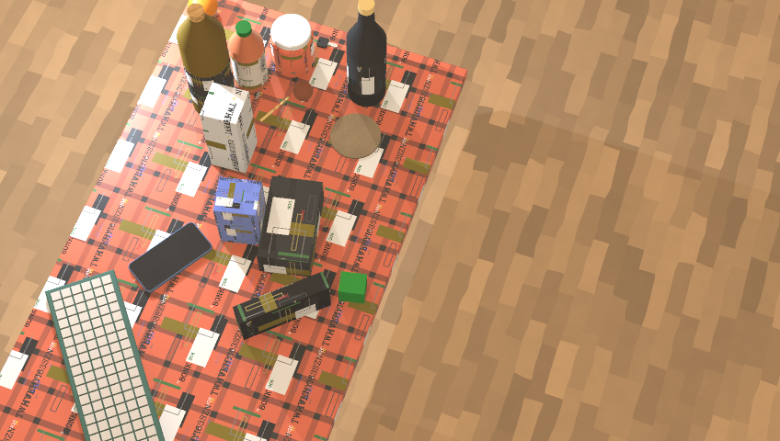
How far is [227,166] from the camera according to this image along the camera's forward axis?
243.7cm

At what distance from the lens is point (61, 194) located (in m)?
3.271

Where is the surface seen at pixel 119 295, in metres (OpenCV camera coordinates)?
(-0.497, 0.138, 2.316)

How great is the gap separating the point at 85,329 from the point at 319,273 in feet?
1.438

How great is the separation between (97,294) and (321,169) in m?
0.486

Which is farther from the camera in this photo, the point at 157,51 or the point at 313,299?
the point at 157,51

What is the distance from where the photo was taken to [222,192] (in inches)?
89.58

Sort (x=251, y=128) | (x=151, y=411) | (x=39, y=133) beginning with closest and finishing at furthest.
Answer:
(x=151, y=411)
(x=251, y=128)
(x=39, y=133)

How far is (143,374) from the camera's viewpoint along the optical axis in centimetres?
225.3

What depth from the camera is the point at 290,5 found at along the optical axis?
11.576 ft

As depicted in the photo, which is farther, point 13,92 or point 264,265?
point 13,92

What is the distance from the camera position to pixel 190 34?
7.407 ft

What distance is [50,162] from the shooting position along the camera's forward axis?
3.310 metres

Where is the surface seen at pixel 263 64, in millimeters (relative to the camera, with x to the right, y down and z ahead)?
(-246, -303, 2457)

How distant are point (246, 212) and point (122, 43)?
1.382m

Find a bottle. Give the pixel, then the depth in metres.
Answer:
(366,58), 2.346 metres

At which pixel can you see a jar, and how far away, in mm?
[292,45], 2434 mm

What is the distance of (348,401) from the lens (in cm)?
304.7

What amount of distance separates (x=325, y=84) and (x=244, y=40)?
0.218 m
